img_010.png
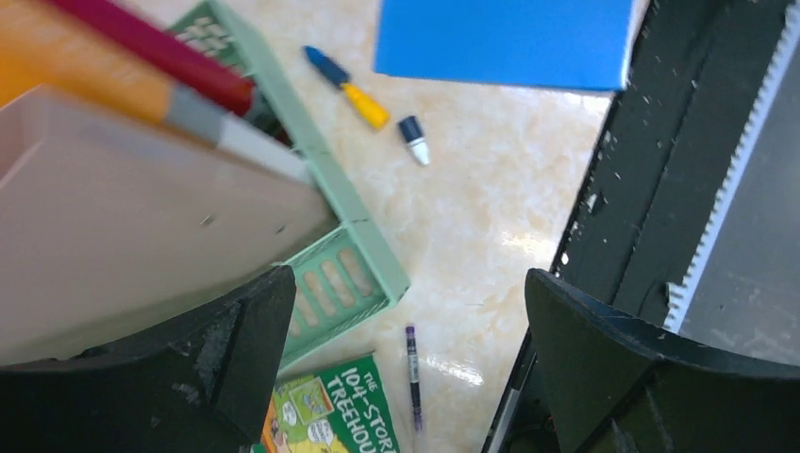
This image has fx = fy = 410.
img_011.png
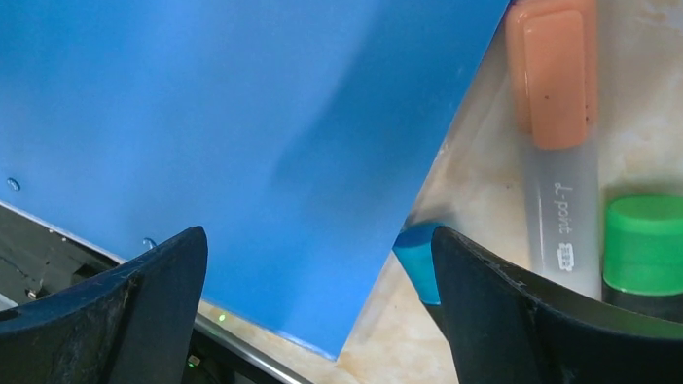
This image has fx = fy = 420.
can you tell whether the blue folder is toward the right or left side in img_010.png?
Right

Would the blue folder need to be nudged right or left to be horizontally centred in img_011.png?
Right

